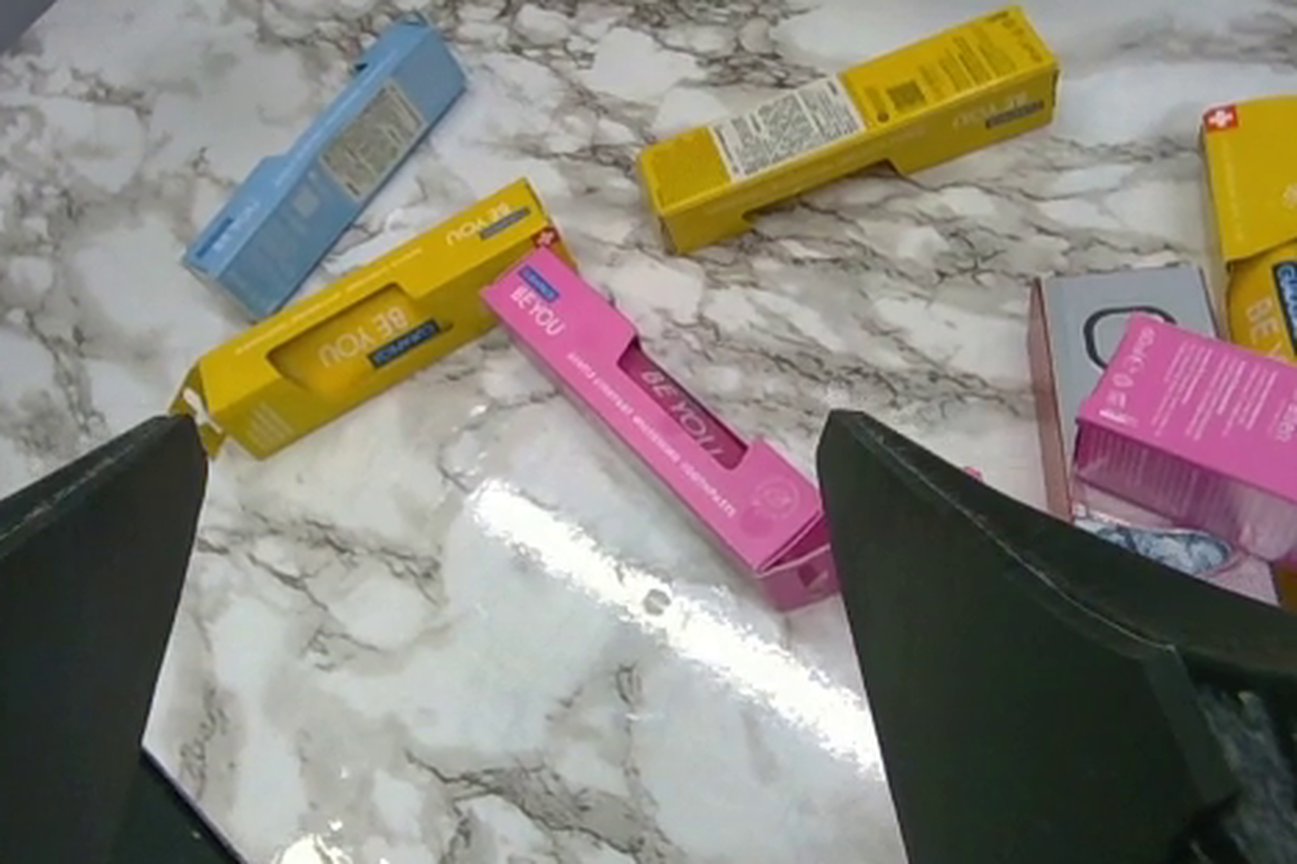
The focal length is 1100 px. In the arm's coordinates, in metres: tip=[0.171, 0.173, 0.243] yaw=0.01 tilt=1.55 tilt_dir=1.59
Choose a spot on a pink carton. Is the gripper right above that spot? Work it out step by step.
Pink carton: at (1292, 462)
Going straight down, the gripper lands at: (782, 822)
Gap right in the picture ≈ 0.145 m
Gap up in the picture ≈ 0.052 m
Picture right, in the arm's axes = (cos(yaw), sin(yaw)) = (cos(0.01), sin(0.01)) = (1.000, 0.010)
Picture up, in the arm's axes = (-sin(yaw), cos(yaw)) = (-0.010, 1.000)
Move = gap right × picture right + gap up × picture up = 0.145 × (1.000, 0.010) + 0.052 × (-0.010, 1.000) = (0.144, 0.053) m
Goal = tip + move = (0.171, 0.173) + (0.144, 0.053) = (0.315, 0.226) m
Distance to move = √(0.144² + 0.053²) = 0.153 m
Lined up (within 0.02 m)? 0.153 ≥ 0.02, so no
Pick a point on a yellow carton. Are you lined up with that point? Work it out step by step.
Yellow carton: at (970, 87)
Going straight down, the gripper lands at: (782, 822)
Gap right in the picture ≈ 0.112 m
Gap up in the picture ≈ 0.235 m
Picture right, in the arm's axes = (cos(yaw), sin(yaw)) = (cos(0.01), sin(0.01)) = (1.000, 0.010)
Picture up, in the arm's axes = (-sin(yaw), cos(yaw)) = (-0.010, 1.000)
Move = gap right × picture right + gap up × picture up = 0.112 × (1.000, 0.010) + 0.235 × (-0.010, 1.000) = (0.110, 0.236) m
Goal = tip + move = (0.171, 0.173) + (0.110, 0.236) = (0.281, 0.409) m
Distance to move = √(0.110² + 0.236²) = 0.260 m
Lined up (within 0.02 m)? 0.260 ≥ 0.02, so no
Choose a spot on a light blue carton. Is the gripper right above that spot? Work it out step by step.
Light blue carton: at (298, 204)
Going straight down, the gripper lands at: (782, 822)
Gap right in the picture ≈ -0.176 m
Gap up in the picture ≈ 0.269 m
Picture right, in the arm's axes = (cos(yaw), sin(yaw)) = (cos(0.01), sin(0.01)) = (1.000, 0.010)
Picture up, in the arm's axes = (-sin(yaw), cos(yaw)) = (-0.010, 1.000)
Move = gap right × picture right + gap up × picture up = -0.176 × (1.000, 0.010) + 0.269 × (-0.010, 1.000) = (-0.179, 0.267) m
Goal = tip + move = (0.171, 0.173) + (-0.179, 0.267) = (-0.008, 0.440) m
Distance to move = √((-0.179)² + 0.267²) = 0.321 m
Lined up (within 0.02 m)? 0.321 ≥ 0.02, so no
